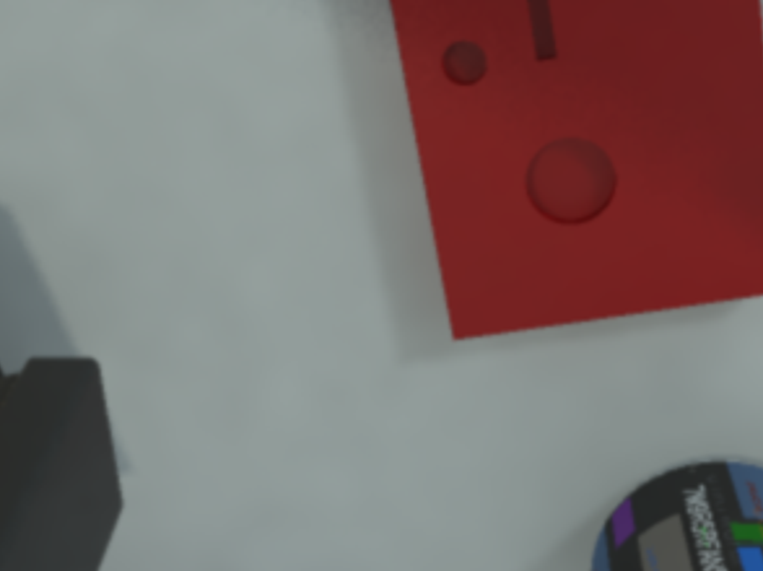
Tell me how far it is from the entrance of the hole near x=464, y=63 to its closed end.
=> Approximately 0.6 centimeters
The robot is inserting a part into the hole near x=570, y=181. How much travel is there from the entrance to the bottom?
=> Approximately 0.5 centimeters
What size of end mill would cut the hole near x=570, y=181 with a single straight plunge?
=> Approximately 2.4 centimeters
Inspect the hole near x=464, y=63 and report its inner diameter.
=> Approximately 1.2 centimeters
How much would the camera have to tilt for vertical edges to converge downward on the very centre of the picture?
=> Approximately 21°
